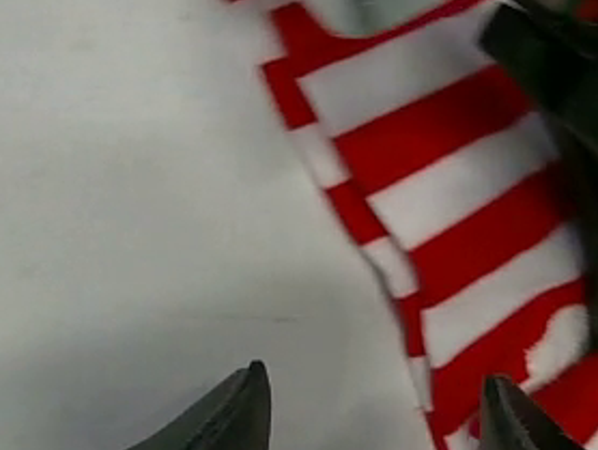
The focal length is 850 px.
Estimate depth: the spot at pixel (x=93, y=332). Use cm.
17.3 centimetres
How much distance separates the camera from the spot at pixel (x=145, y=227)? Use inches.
7.2 inches
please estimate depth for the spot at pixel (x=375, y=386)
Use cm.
20.2 centimetres
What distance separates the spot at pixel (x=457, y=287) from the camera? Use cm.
20.6 centimetres
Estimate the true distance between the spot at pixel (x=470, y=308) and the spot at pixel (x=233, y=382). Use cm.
8.7 centimetres
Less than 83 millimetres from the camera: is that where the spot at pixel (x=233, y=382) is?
no
